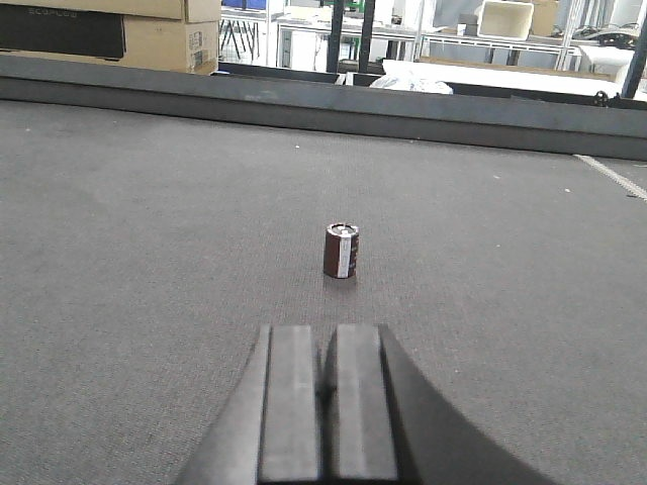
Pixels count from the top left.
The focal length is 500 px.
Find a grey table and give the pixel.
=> column 152, row 252
